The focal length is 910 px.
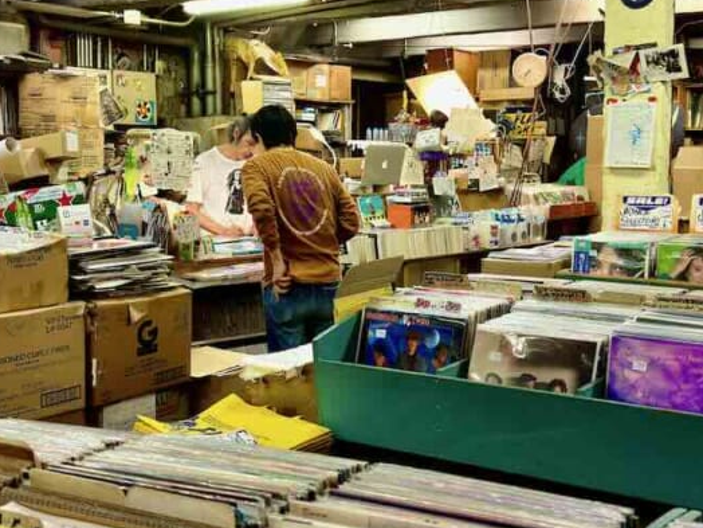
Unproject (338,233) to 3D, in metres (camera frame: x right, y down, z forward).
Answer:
(-0.06, -0.14, 4.14)

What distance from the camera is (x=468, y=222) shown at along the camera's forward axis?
225 inches

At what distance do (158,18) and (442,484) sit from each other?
903cm

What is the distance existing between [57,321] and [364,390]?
5.12ft

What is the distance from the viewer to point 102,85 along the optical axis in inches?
357

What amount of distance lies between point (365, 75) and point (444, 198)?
23.5ft

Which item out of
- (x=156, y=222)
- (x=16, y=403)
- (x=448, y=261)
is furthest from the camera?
(x=448, y=261)

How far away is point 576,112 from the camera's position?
1213 cm

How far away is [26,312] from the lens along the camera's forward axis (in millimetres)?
3069

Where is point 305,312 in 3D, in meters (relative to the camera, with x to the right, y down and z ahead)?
(-0.20, 0.21, 4.07)

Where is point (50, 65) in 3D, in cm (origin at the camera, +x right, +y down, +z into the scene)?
(-280, -186, 848)

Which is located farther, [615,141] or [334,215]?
[615,141]

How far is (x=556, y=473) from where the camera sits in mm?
1732

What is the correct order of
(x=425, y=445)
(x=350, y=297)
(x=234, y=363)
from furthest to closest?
1. (x=234, y=363)
2. (x=350, y=297)
3. (x=425, y=445)

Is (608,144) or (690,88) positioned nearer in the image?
(608,144)

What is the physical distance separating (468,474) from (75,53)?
8485 mm

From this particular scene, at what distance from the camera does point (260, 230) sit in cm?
396

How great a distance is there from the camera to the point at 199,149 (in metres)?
9.70

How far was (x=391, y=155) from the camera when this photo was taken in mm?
6000

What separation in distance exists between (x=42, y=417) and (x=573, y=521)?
7.75 ft

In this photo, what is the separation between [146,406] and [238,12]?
6969 mm

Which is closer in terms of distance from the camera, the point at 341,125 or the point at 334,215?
the point at 334,215

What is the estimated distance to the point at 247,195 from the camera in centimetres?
388
